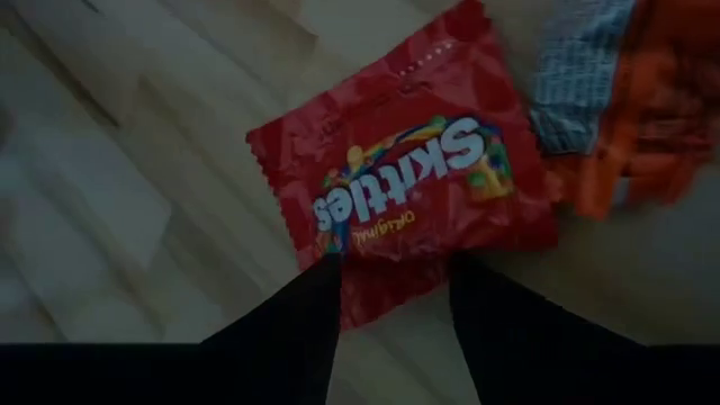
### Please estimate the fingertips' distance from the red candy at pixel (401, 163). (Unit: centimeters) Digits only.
3.5

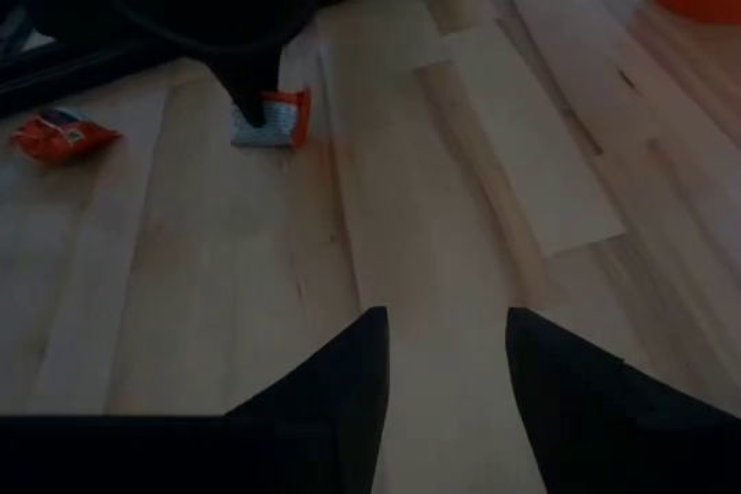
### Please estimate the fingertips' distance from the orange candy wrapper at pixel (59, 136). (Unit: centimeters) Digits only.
35.3

